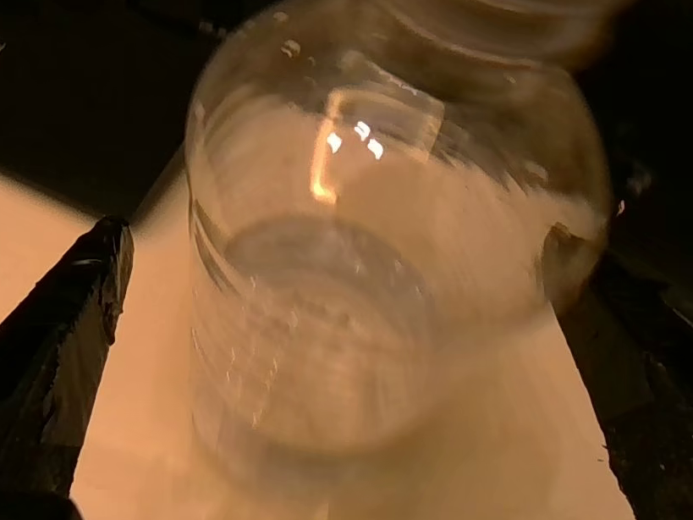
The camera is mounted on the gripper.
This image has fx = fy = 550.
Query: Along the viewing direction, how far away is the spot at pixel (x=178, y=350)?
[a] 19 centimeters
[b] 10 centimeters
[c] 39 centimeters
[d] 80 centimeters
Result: [a] 19 centimeters
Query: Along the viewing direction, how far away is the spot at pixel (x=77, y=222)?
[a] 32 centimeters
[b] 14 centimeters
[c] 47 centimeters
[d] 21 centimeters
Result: [d] 21 centimeters
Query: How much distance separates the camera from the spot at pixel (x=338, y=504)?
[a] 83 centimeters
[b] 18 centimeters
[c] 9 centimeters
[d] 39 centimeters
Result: [b] 18 centimeters
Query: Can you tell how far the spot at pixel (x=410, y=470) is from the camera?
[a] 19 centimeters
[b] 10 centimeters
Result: [a] 19 centimeters
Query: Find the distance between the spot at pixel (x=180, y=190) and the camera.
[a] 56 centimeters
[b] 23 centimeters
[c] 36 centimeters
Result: [b] 23 centimeters
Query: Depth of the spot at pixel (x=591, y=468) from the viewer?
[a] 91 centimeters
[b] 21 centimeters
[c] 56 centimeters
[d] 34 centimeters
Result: [b] 21 centimeters
